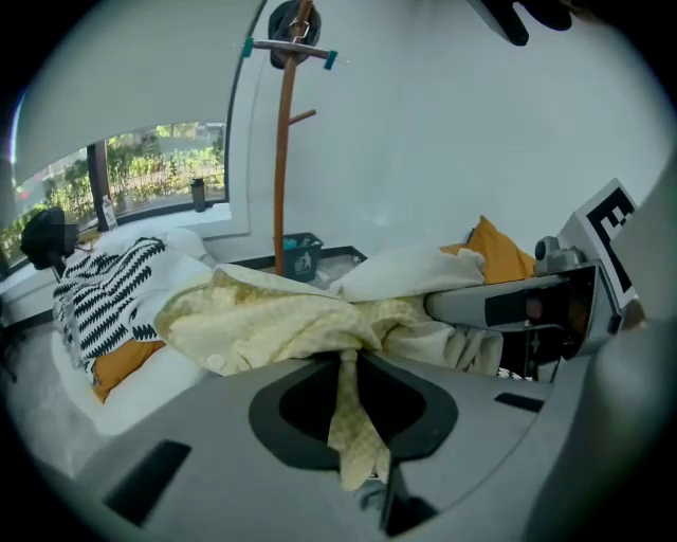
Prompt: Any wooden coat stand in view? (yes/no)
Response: Yes

